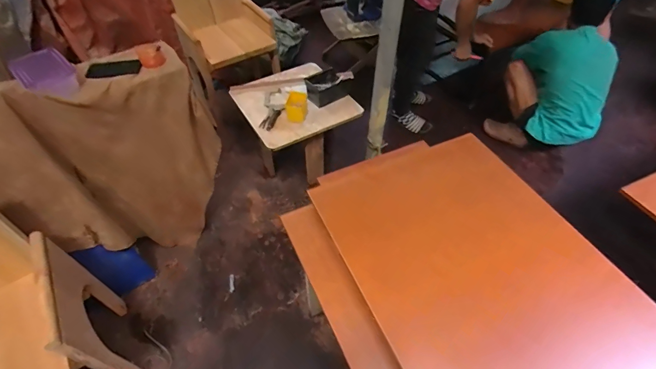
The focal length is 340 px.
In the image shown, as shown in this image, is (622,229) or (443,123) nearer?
(622,229)

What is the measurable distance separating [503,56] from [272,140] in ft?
4.909

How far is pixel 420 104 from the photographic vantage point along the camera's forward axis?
2.331 m

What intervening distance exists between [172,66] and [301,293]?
3.322 ft

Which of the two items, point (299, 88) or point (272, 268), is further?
point (299, 88)

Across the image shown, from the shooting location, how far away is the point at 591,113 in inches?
69.11

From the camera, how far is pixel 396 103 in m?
2.105

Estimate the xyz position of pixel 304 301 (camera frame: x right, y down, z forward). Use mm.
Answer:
(-99, 497, 1458)

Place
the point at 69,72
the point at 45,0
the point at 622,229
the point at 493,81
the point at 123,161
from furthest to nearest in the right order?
the point at 493,81, the point at 622,229, the point at 45,0, the point at 123,161, the point at 69,72

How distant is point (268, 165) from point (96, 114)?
0.903m

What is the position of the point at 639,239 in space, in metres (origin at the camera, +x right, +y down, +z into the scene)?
(1.432, 0.251, 1.583)

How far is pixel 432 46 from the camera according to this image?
181.9cm

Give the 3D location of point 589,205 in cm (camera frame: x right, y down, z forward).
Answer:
(130.1, 10.2, 171.4)

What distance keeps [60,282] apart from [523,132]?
234.6 centimetres

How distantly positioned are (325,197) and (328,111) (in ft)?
2.149

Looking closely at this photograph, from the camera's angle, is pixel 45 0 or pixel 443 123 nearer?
pixel 45 0

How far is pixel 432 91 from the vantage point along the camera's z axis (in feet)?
7.977

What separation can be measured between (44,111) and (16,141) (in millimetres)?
119

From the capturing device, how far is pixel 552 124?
1.803 metres

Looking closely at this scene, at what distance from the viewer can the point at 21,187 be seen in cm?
106.7

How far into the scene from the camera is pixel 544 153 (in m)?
2.046

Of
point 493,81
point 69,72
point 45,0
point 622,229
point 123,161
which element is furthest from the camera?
point 493,81

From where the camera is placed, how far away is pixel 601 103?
173.9 cm
